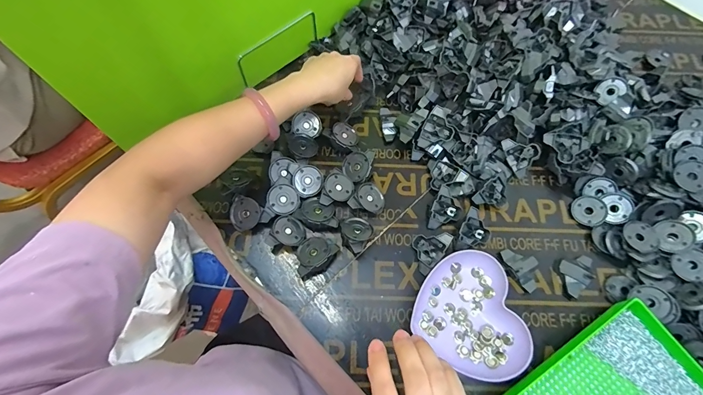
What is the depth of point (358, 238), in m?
0.458
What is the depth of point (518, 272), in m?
0.452
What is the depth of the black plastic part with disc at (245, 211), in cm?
47.2
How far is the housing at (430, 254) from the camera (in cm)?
46.2
